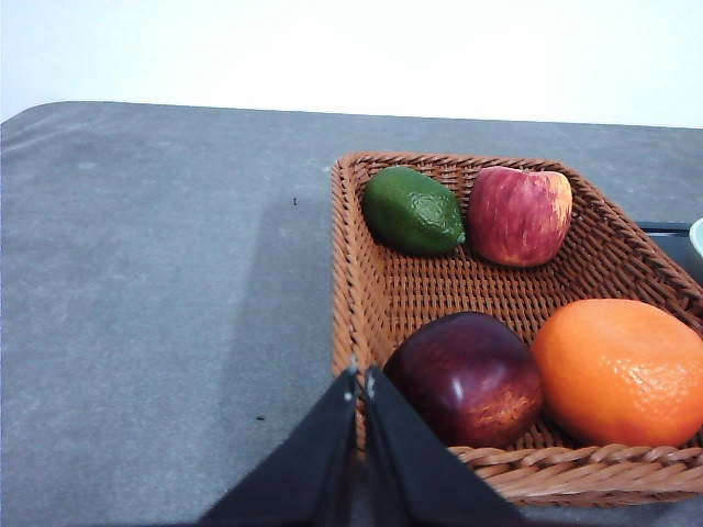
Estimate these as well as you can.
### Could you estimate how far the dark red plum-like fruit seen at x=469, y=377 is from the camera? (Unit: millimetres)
197 mm.

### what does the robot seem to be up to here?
it seems to be picking up or placing fruit, though it's not clear which.

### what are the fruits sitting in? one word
basket

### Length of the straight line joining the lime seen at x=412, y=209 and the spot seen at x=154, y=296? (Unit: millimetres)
184 mm.

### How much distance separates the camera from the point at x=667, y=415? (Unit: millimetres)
200 mm.

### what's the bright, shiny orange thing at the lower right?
it looks like an orange, maybe a fake one.

